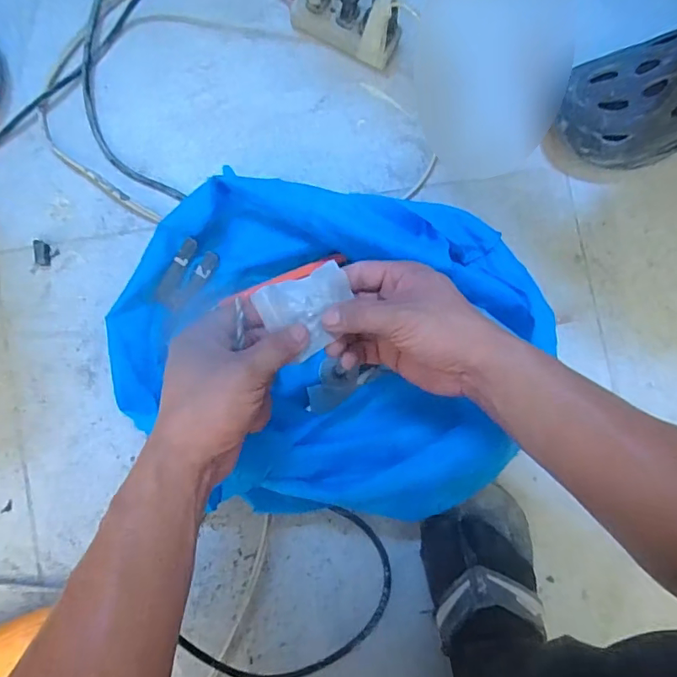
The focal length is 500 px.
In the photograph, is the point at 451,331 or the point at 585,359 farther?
the point at 585,359

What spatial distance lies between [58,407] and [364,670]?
39.3cm

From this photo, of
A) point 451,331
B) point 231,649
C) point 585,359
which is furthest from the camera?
point 585,359

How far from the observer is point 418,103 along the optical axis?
544 millimetres

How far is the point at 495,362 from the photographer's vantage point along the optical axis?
32.5cm

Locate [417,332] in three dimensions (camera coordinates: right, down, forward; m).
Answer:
(0.051, -0.004, 0.329)

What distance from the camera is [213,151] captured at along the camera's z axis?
521 mm

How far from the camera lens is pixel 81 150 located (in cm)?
49.9

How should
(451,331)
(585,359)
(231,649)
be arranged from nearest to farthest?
(451,331), (231,649), (585,359)

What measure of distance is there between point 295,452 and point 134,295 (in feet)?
0.701

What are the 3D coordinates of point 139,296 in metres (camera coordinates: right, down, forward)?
(-0.187, -0.039, 0.471)

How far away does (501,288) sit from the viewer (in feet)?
1.427

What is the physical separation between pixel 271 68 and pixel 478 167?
0.244m

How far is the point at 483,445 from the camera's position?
419mm

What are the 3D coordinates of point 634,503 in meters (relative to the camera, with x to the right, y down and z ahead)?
(0.173, 0.097, 0.298)

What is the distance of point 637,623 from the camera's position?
0.510 metres

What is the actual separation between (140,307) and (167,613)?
288 mm

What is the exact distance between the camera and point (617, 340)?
0.540 meters

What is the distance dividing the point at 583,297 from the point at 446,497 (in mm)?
271

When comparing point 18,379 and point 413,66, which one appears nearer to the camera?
point 18,379

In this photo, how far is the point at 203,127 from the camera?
0.522 m

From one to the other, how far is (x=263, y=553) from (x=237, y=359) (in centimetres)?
26.5

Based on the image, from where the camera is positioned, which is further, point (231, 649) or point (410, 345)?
point (231, 649)
